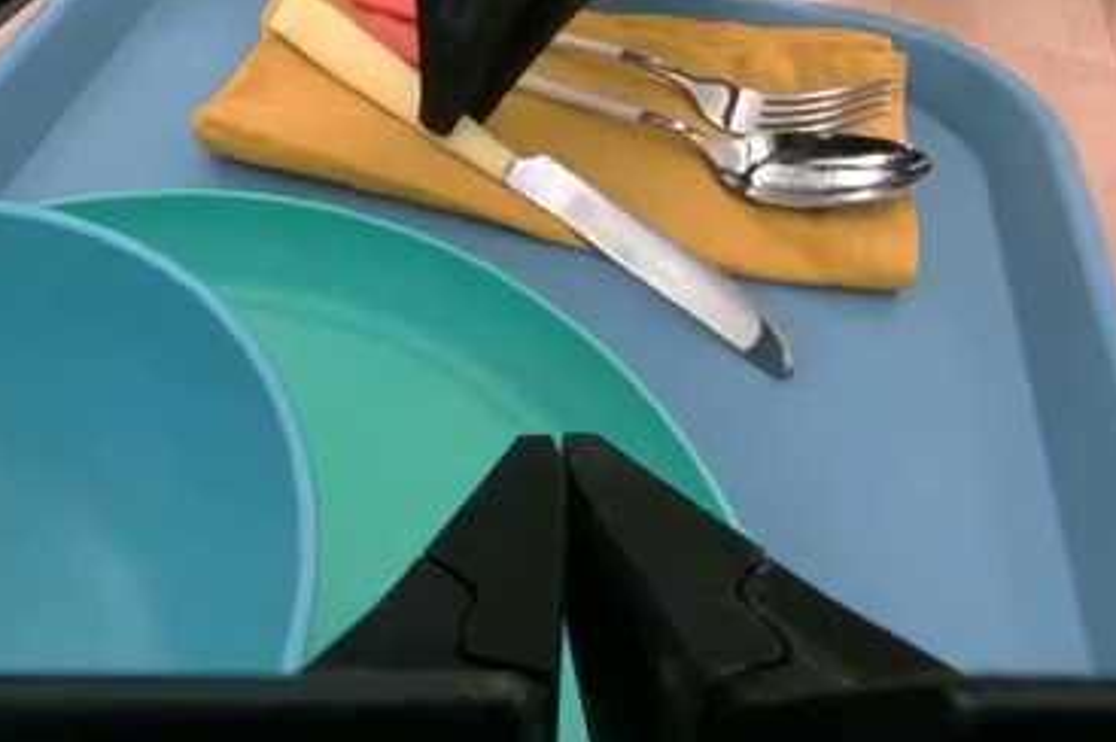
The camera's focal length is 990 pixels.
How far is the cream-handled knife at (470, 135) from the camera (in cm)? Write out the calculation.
Actual size ≈ 21.0 cm
Edges: (278, 2), (789, 355)
Size in pixels = √((789 - 278)² + (355 - 2)²) = 621 px
Depth = focal length · actual size / size in pixels = 990 · 21.0 / 621 = 33.5 cm
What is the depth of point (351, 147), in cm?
31.6
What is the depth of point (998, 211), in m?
0.335
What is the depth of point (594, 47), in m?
0.357
